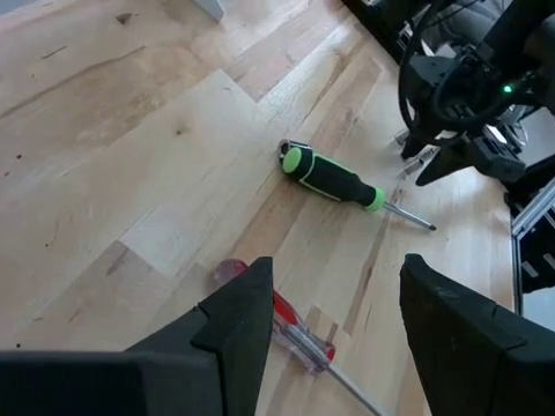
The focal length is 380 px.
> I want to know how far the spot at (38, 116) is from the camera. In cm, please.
22.8 cm
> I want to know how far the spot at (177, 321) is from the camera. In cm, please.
6.9 cm
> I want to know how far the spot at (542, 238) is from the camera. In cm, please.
63.8 cm
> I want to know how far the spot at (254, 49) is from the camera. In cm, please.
37.8 cm
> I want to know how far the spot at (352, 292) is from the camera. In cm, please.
30.8 cm
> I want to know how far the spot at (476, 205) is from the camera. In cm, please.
52.6 cm
